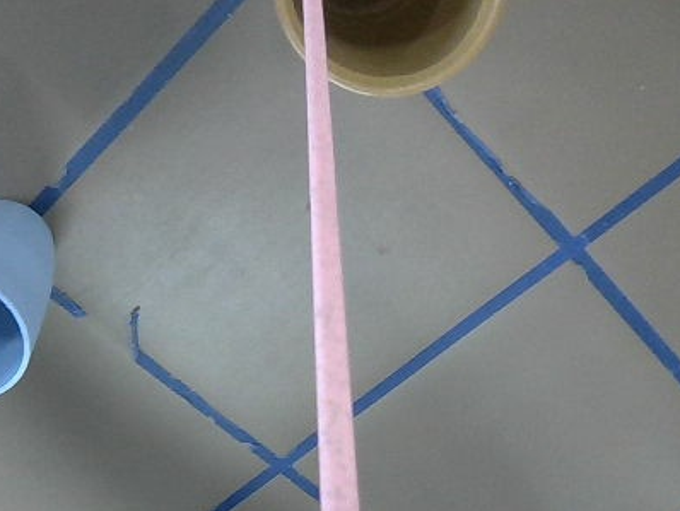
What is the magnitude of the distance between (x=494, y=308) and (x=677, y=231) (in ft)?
0.374

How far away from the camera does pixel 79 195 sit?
0.444 metres

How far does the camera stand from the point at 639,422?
549 mm

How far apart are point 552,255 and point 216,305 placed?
20.6 centimetres

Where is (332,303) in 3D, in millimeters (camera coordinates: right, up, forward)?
(-2, -11, 175)

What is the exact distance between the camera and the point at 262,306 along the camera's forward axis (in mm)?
486

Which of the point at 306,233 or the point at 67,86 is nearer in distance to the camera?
the point at 67,86

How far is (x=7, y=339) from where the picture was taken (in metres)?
0.411

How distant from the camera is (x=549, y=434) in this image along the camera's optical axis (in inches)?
21.63

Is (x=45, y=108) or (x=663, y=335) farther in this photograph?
(x=663, y=335)

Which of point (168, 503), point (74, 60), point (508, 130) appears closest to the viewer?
point (74, 60)

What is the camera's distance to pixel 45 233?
1.440 ft

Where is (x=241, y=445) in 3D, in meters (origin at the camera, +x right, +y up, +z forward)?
(-0.068, -0.131, 0.538)

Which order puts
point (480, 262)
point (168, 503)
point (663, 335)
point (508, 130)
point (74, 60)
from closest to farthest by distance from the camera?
point (74, 60)
point (508, 130)
point (480, 262)
point (663, 335)
point (168, 503)

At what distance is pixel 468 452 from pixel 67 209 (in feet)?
1.032

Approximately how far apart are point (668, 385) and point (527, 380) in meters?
0.095

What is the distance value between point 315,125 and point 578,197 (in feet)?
0.958

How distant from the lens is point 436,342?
508 mm

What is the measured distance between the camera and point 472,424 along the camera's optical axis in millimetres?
541

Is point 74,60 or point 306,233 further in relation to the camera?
point 306,233

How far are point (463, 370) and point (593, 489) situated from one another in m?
0.151

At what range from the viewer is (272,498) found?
563 millimetres

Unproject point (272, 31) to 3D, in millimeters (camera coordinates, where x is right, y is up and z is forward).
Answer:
(-35, 114, 409)
